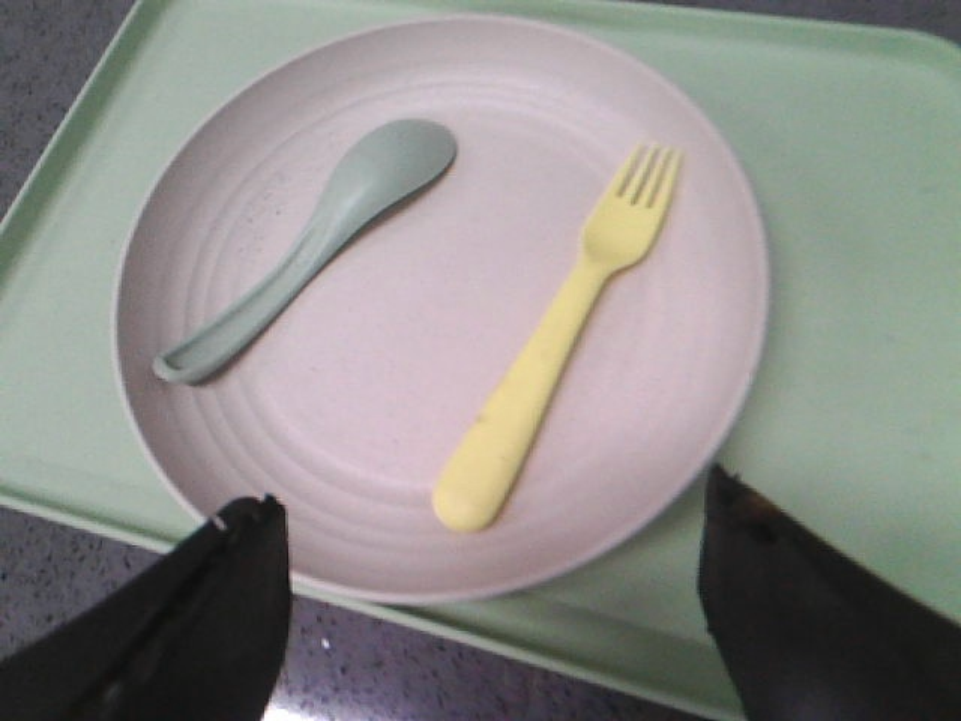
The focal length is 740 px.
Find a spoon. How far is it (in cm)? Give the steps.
Pixel: (395, 161)
Endpoints: (155, 373), (437, 123)
Size in the image = sqrt((437 - 155)^2 + (373 - 123)^2) = 377 px
True size ≈ 14.5 cm
Distance = focal length * true size / size in the image = 740 * 14.5 / 377 = 28.5 cm
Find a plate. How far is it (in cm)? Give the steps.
Pixel: (341, 413)
Endpoints: (138, 435), (746, 184)
Size in the image = sqrt((746 - 138)^2 + (435 - 184)^2) = 658 px
True size ≈ 21.7 cm
Distance = focal length * true size / size in the image = 740 * 21.7 / 658 = 24.4 cm
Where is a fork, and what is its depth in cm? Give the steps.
Pixel: (622, 229)
Endpoints: (449, 528), (667, 148)
Size in the image = sqrt((667 - 449)^2 + (528 - 148)^2) = 438 px
True size ≈ 16.1 cm
Distance = focal length * true size / size in the image = 740 * 16.1 / 438 = 27.2 cm
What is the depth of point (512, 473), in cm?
24.2
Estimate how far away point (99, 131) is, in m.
0.332
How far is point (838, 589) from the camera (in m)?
0.081
